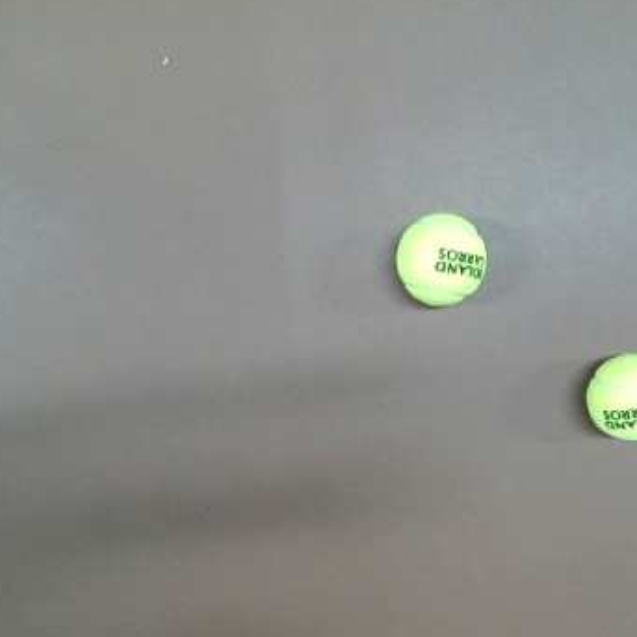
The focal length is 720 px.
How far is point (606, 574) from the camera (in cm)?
62.8
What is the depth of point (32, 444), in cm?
61.0
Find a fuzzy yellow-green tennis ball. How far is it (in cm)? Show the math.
Location: (442, 249)
Edges: (441, 214), (441, 305)
Size in the image = 305 − 214 = 91 px
Physical size ≈ 6.6 cm
Distance = focal length × physical size / size in the image = 720 × 6.6 / 91 = 52.2 cm
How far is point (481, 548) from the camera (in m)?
0.624
